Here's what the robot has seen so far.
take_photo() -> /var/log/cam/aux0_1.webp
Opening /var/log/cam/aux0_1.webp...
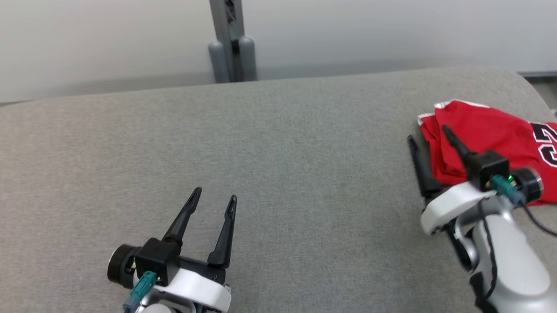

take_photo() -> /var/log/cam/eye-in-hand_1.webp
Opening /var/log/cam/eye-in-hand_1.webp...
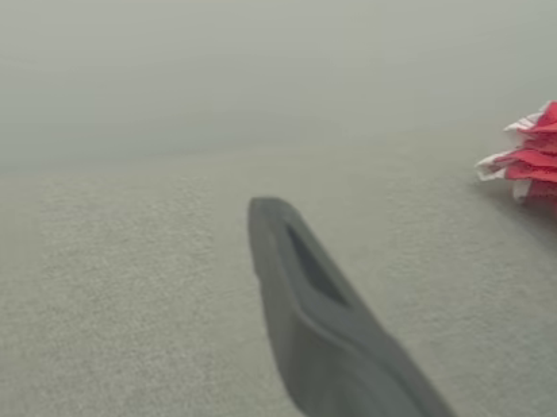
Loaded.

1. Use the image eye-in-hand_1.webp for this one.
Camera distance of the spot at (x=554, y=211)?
approximately 0.447 metres
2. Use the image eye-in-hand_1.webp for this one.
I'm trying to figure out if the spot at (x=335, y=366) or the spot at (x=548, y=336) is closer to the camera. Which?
the spot at (x=335, y=366)
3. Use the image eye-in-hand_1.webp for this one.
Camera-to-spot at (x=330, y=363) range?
approximately 0.081 metres
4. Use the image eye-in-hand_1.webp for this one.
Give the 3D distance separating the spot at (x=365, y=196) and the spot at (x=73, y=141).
approximately 0.405 metres
